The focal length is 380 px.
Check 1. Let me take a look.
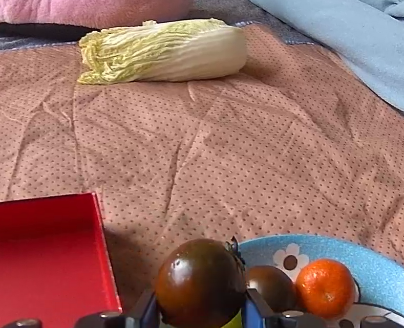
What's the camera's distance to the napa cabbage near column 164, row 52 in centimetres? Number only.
43.9
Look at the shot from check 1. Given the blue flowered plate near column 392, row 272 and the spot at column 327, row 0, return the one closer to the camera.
blue flowered plate near column 392, row 272
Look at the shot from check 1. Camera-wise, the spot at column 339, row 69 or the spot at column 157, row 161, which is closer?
spot at column 157, row 161
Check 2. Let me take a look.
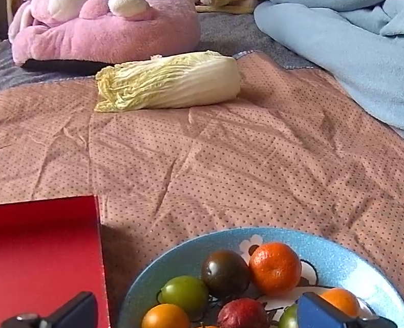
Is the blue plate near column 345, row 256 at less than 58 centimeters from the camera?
Yes
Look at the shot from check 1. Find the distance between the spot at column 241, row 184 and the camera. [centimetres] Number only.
32.2
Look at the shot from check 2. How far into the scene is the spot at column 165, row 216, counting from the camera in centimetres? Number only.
34.5
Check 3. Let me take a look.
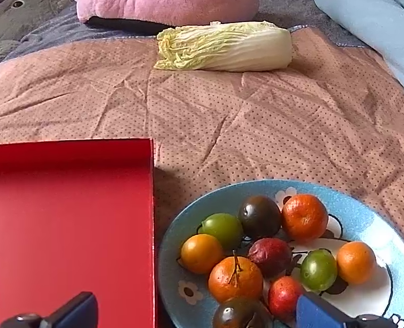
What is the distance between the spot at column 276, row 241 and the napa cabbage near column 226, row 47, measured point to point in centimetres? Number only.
35.3
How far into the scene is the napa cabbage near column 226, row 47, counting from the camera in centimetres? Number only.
54.6
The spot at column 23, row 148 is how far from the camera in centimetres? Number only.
36.1
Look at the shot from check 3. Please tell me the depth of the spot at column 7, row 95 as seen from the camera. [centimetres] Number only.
49.9
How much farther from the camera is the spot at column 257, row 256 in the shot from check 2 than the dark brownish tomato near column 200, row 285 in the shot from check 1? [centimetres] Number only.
14.9
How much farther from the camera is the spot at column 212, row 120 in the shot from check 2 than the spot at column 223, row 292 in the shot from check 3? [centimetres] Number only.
24.2
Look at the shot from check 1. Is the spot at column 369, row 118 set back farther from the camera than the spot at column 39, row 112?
Yes
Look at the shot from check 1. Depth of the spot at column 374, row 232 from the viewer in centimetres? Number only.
29.8
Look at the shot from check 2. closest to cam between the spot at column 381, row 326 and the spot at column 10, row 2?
spot at column 381, row 326
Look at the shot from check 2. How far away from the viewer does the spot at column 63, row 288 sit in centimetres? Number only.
26.9
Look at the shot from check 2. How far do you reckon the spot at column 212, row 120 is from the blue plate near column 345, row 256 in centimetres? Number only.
26.3
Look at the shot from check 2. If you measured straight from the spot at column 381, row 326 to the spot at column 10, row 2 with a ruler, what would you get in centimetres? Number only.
153.6
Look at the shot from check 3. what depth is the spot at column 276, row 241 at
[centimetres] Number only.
28.1
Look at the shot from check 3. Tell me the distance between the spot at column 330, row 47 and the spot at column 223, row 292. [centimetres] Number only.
48.9
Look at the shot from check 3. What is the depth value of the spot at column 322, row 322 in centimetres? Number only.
11.4
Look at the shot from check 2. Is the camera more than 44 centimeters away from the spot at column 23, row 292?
No
